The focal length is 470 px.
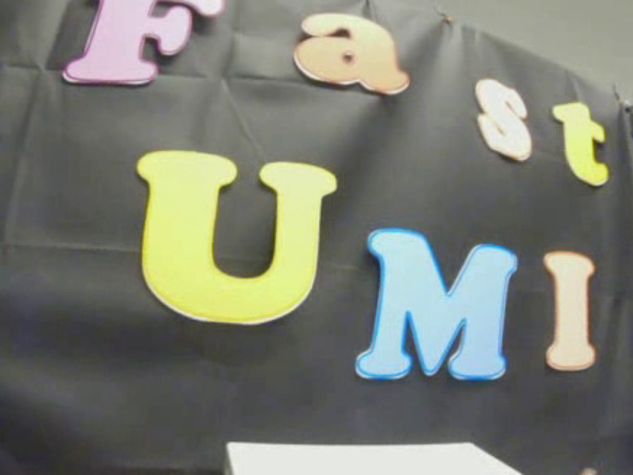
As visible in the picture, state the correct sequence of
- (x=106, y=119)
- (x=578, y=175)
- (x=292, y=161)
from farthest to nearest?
(x=578, y=175) → (x=292, y=161) → (x=106, y=119)

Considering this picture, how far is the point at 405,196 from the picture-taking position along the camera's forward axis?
37.23 inches

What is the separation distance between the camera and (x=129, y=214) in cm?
74.2

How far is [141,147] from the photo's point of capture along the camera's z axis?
781 mm

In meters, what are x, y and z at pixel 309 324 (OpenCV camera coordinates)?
(-0.010, 0.175, 0.815)

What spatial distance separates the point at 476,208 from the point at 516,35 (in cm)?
82.6

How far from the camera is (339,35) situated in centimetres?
101.2

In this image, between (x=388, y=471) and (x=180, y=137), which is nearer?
(x=388, y=471)

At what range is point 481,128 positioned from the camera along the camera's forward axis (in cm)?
106.2

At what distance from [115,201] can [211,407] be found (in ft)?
1.431

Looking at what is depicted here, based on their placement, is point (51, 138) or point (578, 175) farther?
point (578, 175)

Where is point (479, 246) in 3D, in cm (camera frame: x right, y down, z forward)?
(35.9, 0.7, 98.1)

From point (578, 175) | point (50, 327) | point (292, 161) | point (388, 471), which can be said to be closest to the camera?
point (388, 471)

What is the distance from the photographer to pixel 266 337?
2.558 feet

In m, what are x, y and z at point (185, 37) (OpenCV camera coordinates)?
(-0.242, -0.492, 0.869)

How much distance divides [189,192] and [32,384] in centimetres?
45.8

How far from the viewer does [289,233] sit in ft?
2.729

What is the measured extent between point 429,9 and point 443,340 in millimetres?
1007

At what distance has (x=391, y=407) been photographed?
33.25 inches

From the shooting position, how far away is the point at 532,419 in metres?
0.930

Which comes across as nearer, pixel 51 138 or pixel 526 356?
pixel 51 138

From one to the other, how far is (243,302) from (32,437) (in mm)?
450

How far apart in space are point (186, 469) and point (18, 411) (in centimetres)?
31.6
